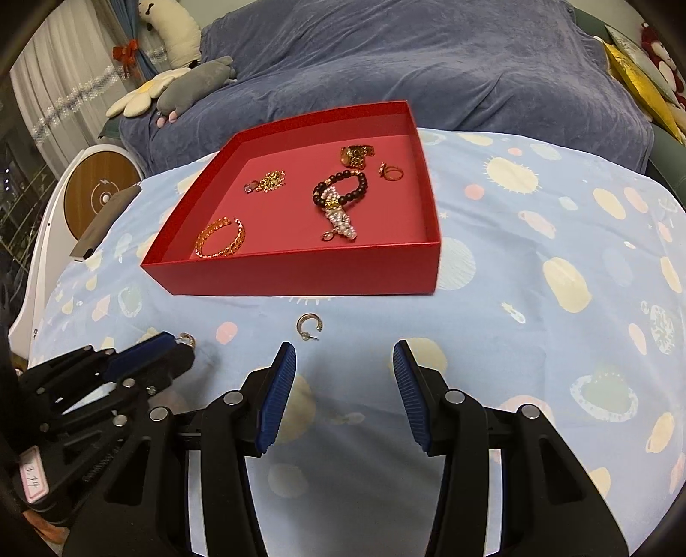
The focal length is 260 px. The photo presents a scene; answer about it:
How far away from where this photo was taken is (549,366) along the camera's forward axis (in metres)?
0.122

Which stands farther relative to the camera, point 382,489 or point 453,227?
point 453,227

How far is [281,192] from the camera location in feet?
0.901

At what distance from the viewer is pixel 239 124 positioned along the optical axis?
75.2 centimetres

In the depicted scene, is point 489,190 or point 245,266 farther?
point 489,190

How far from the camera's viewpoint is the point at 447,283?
17.3 centimetres

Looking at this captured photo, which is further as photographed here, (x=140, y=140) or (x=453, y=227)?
(x=140, y=140)

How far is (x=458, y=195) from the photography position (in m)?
0.219

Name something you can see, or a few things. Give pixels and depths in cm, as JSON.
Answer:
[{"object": "red box", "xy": [300, 279], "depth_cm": 17.2}, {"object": "cloth-covered table", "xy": [558, 300], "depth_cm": 14.2}]

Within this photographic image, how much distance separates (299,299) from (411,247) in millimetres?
93

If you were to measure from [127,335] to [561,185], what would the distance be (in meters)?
0.496

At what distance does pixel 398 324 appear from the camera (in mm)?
165

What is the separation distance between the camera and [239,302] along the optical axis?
0.200m

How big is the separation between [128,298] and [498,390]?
0.364 meters

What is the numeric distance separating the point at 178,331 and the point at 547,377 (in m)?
0.281

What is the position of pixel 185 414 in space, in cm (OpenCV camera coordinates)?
(-5.4, 4.6, 6.9)

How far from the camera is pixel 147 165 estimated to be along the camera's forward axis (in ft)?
3.030

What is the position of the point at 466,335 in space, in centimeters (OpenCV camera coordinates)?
(7.7, 3.6, 15.0)
